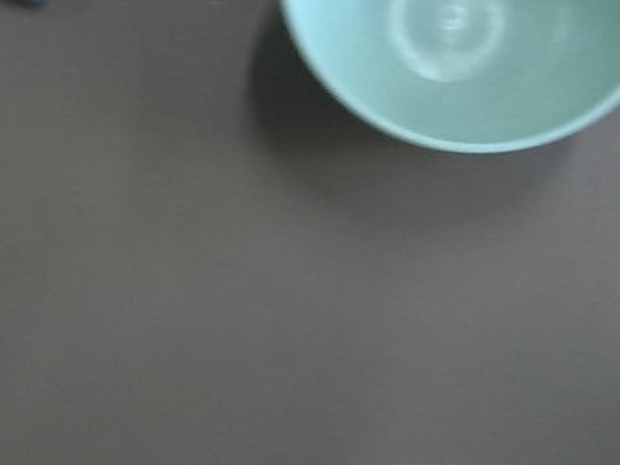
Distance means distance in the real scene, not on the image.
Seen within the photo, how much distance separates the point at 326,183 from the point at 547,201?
0.089 m

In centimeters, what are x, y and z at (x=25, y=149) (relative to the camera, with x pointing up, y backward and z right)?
(3.4, -29.6, -11.6)

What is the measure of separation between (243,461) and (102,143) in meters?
0.139

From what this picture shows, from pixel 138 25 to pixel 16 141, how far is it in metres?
0.069

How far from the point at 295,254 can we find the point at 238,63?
3.24 inches

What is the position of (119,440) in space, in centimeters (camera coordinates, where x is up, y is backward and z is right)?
(-8.1, -28.5, -7.4)

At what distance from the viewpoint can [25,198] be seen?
0.294 metres

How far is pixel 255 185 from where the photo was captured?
29.3cm

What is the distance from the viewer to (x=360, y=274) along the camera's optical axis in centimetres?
28.9

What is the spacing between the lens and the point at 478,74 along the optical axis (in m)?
0.285

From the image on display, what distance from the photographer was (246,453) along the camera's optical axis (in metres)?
0.284

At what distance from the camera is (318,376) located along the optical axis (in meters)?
0.286

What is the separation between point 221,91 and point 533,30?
5.01 inches

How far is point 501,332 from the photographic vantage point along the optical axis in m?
0.286

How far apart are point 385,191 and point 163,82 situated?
102mm

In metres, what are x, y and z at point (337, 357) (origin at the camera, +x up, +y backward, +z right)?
(-0.049, -0.286, 0.011)

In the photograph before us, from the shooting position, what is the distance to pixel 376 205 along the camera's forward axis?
291 mm

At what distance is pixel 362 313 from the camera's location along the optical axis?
28.8 centimetres
